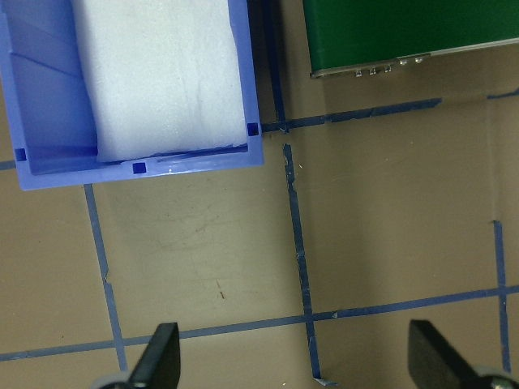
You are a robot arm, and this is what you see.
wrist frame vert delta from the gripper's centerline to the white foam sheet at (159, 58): 17.5 centimeters up
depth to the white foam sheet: 39.7 centimeters
